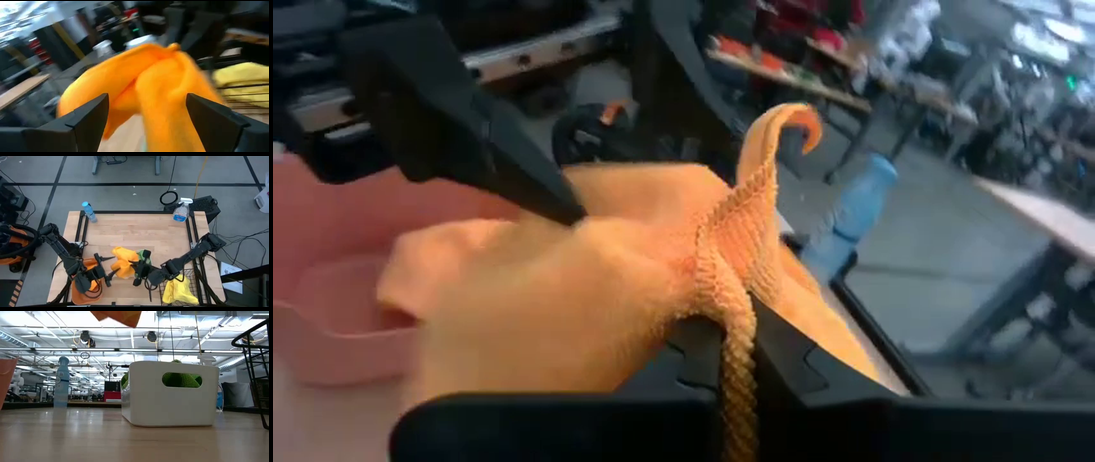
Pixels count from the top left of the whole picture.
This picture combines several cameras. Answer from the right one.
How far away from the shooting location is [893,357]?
0.60 m

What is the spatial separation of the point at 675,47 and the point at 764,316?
104 millimetres

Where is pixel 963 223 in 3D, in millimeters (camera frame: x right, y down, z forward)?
(2679, -82, 3986)

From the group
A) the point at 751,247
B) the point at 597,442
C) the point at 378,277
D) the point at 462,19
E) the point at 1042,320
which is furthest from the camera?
the point at 1042,320

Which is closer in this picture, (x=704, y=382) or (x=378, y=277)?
(x=704, y=382)

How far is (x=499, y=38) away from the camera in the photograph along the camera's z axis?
0.16m

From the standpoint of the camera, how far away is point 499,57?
0.16 m

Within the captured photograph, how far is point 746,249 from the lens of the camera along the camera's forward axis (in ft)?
0.32

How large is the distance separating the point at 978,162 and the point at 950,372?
320.2 centimetres

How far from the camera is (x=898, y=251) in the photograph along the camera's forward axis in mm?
2981

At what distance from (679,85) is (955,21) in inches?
188.10

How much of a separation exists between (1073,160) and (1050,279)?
8.297ft

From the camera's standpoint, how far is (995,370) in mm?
2120

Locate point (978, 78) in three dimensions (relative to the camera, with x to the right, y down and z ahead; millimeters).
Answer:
(2826, -1498, 3973)

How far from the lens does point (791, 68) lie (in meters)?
3.26

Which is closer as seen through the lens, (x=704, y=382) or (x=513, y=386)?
(x=704, y=382)

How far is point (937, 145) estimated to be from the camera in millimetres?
4493
